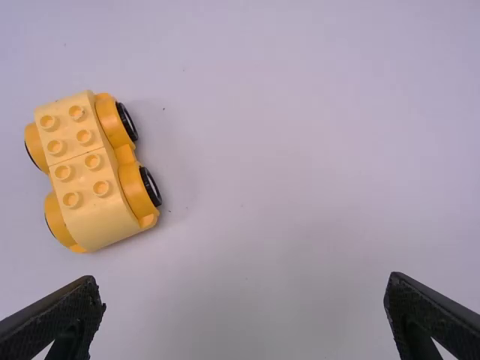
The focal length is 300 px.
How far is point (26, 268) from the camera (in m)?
0.178
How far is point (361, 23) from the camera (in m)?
0.240
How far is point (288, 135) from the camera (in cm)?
21.0
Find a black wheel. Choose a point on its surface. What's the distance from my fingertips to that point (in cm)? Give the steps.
Where the fingertips would meet: at (243, 291), depth ≈ 9.5 cm
Black wheel: at (148, 183), depth ≈ 16.8 cm
Ahead = object depth - fingertip depth = 16.8 - 9.5 = 7.3 cm
Right of the fingertips ≈ -5.3 cm
Down from the fingertips ≈ -3.5 cm
Total distance = sqrt(ahead^2 + right^2 + down^2) = sqrt(7.3^2 + (-5.3)^2 + (-3.5)^2) = 9.7 cm
